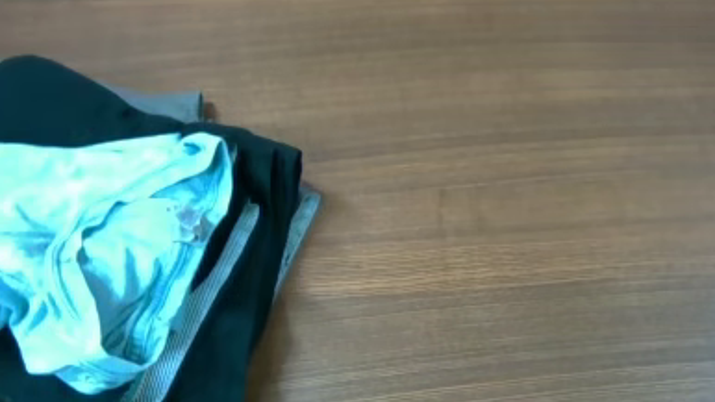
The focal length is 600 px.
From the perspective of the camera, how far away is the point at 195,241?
0.41m

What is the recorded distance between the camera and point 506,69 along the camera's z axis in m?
0.63

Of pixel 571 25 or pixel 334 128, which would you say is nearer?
pixel 334 128

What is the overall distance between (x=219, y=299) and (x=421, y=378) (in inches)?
6.46

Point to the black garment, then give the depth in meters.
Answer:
(225,391), 0.412 meters

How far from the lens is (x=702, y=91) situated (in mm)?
605

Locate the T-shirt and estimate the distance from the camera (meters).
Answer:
(30, 234), 0.386 meters

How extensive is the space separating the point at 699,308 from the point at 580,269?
10.4cm

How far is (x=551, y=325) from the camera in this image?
47.9 centimetres

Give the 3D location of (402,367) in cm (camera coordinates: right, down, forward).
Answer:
(3.6, 13.1, 46.8)

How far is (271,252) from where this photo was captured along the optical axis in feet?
1.58

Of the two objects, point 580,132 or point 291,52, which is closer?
point 580,132

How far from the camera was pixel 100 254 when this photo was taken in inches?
15.32

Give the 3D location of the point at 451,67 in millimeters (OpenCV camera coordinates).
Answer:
(100, -140, 634)

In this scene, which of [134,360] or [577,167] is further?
[577,167]

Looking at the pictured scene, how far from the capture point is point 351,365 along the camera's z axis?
1.542 ft

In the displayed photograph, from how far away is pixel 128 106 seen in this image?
0.49m

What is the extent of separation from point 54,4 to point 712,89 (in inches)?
28.35

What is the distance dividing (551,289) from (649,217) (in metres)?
0.12
